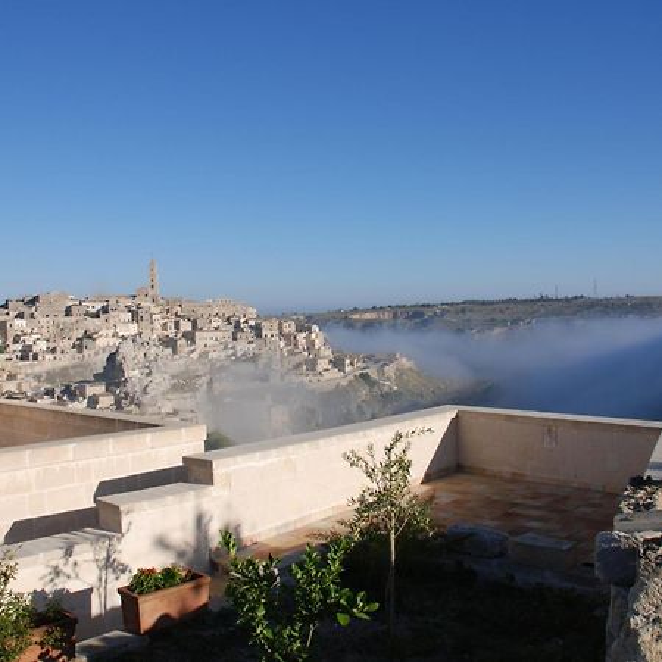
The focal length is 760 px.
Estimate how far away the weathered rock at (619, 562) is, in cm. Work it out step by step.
Edges: (616, 531), (616, 586)
Physical size ≈ 21.0 cm
Apparent size = 586 - 531 = 55 px
Depth = focal length * physical size / apparent size = 760 * 21.0 / 55 = 290.2 cm
